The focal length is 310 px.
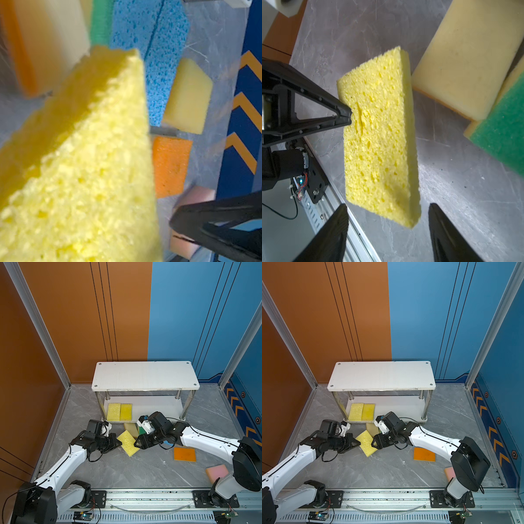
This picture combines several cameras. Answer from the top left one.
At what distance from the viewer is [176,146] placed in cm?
43.0

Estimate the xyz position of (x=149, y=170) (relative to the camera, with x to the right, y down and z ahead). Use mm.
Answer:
(5, 13, 125)

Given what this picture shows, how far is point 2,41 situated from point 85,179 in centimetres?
12.5

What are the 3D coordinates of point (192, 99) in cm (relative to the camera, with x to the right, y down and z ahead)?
(6.7, -3.6, 43.5)

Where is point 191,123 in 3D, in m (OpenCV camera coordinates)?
(0.068, -0.009, 0.448)

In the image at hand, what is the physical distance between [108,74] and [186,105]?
33.6 cm

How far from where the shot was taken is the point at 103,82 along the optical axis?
90 millimetres

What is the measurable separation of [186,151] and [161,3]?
7.78 inches

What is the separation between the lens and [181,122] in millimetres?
417

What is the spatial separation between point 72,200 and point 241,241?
142mm

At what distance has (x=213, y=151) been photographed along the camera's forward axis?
68.3cm

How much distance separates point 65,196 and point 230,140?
765 mm

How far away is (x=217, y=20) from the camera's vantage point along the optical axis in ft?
1.82

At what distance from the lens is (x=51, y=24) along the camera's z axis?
15.9 centimetres

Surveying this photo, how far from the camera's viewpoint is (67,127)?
0.08m

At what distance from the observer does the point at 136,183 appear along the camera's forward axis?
119 mm

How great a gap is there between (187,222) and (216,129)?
50.1 centimetres

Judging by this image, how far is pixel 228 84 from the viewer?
68.2 cm
